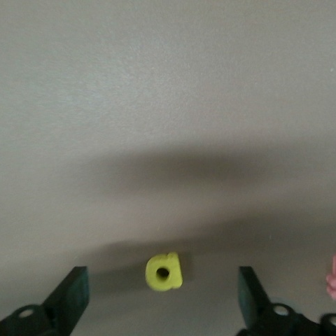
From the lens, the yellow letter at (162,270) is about 19.9 centimeters away.
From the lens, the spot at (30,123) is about 18.3 centimeters away.
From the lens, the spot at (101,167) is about 18.8 centimeters away.
